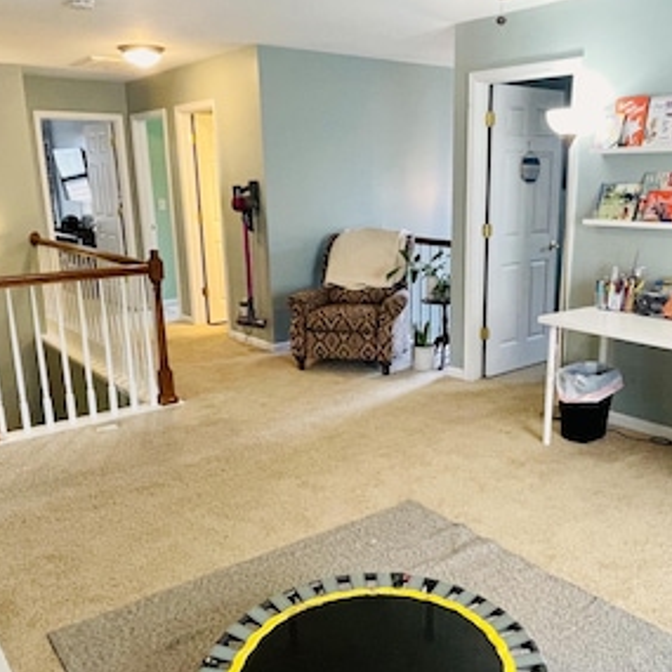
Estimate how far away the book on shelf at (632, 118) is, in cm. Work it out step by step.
Edges: (632, 95), (632, 147)
Actual size ≈ 28.1 cm
Apparent size = 147 − 95 = 52 px
Focal length ≈ 690 px
Depth = focal length × actual size ÷ apparent size = 690 × 28.1 ÷ 52 = 372.9 cm
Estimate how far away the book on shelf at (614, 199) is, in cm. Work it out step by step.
Edges: (596, 202), (639, 202)
Actual size ≈ 24.2 cm
Apparent size = 639 − 596 = 43 px
Depth = focal length × actual size ÷ apparent size = 690 × 24.2 ÷ 43 = 388.3 cm
